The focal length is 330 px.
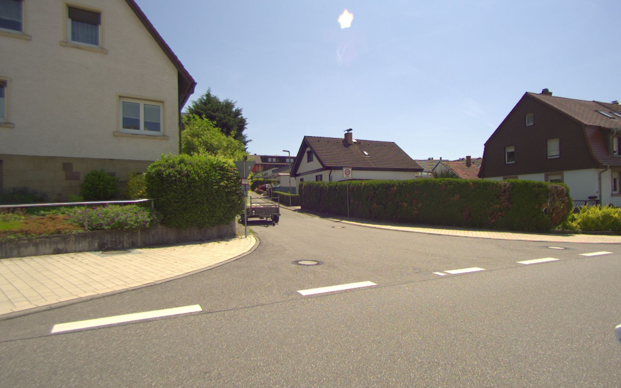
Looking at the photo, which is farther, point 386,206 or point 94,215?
point 386,206

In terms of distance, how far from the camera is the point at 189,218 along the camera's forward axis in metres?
10.3

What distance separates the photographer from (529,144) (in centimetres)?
2610

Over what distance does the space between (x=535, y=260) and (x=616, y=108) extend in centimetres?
3121

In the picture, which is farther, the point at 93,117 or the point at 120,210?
the point at 93,117

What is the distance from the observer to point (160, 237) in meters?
9.75

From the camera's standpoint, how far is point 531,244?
11.0m

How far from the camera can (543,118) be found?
81.3 feet

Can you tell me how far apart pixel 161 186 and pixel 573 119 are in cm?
2673

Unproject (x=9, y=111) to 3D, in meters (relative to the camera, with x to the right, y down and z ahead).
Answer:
(-9.50, -2.52, 10.47)

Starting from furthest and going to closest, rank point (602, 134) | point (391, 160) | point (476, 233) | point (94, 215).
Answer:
point (391, 160) → point (602, 134) → point (476, 233) → point (94, 215)

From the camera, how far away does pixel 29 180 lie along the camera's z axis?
10.7 metres

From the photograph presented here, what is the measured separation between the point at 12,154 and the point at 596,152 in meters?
31.3

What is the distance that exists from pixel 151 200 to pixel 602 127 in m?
28.4

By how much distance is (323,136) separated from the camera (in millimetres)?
37721

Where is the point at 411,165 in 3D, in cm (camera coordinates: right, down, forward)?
(1140, -311, 3713)

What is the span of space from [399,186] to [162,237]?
1218 cm

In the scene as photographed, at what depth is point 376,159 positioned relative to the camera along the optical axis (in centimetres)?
3626

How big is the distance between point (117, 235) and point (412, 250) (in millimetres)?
8036

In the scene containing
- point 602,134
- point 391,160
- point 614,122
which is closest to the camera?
point 602,134

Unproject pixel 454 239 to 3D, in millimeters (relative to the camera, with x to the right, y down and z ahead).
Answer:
(5130, 1568, 11642)

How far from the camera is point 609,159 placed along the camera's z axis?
22349 mm
